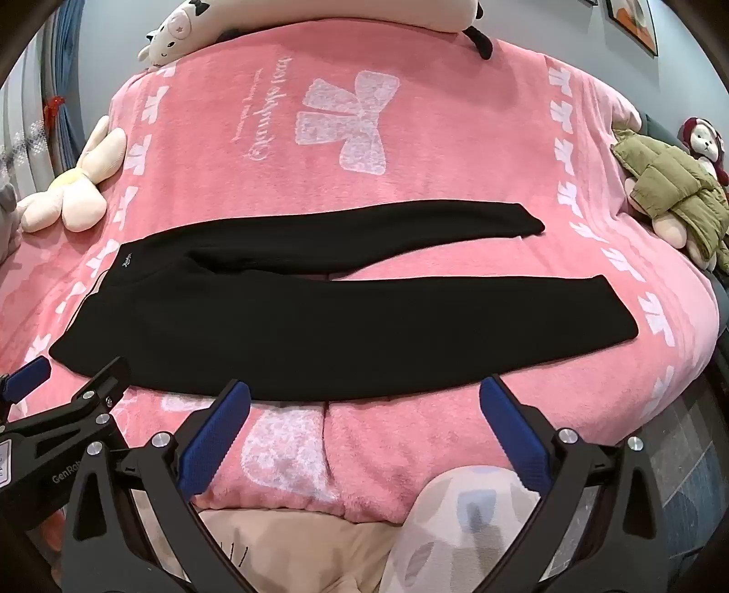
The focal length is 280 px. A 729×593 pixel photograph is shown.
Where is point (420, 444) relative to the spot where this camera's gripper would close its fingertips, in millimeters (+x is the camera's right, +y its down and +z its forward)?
(49, 92, 89)

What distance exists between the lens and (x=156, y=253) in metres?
0.44

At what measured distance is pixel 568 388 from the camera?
0.736 ft

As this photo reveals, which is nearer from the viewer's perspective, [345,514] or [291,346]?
[345,514]

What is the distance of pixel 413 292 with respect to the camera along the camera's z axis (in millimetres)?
329

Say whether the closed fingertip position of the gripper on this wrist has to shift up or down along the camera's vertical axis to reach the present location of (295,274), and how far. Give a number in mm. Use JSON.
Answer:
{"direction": "up", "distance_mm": 69}

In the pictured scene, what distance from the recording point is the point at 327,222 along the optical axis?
0.47 metres

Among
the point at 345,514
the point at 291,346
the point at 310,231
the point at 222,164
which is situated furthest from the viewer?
the point at 222,164

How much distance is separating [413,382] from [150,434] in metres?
0.28

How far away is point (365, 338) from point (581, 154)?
843mm

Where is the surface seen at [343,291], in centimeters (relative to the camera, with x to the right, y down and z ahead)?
(-2.4, -0.7, 33.9)

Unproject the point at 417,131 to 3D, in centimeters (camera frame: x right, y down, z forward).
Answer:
(12.2, -37.1, 54.3)

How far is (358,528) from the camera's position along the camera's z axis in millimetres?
195

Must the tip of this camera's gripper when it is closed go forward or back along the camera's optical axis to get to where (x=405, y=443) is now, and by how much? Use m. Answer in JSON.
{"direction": "forward", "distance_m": 0.091}

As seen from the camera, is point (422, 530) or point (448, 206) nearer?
point (422, 530)

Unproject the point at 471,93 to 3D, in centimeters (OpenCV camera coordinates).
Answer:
(27.2, -51.1, 52.7)

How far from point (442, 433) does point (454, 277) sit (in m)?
0.20

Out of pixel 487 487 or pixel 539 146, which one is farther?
pixel 539 146

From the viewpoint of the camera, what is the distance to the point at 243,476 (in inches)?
7.62

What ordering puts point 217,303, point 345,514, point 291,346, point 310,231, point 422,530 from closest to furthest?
point 422,530
point 345,514
point 291,346
point 217,303
point 310,231

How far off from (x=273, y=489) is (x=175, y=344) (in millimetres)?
198

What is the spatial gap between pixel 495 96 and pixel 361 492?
2.758 ft

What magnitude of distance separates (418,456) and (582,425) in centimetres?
17.4

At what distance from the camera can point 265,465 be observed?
0.667 ft

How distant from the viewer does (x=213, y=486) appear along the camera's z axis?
19.0 cm

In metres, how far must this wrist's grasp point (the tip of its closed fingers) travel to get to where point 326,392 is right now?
0.13

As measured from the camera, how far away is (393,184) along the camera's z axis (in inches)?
21.36
